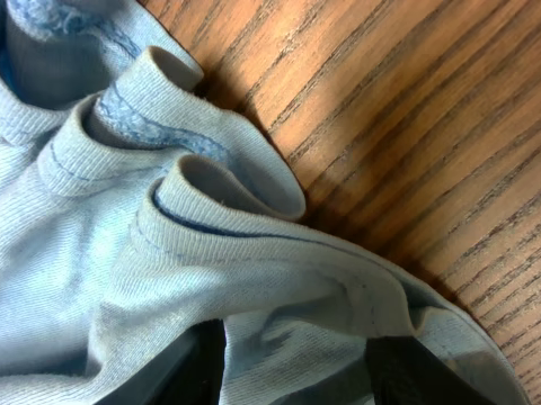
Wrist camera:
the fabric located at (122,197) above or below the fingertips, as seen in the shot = above
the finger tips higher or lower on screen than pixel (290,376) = higher
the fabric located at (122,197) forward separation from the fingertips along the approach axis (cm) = 1
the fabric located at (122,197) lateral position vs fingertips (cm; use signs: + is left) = 4
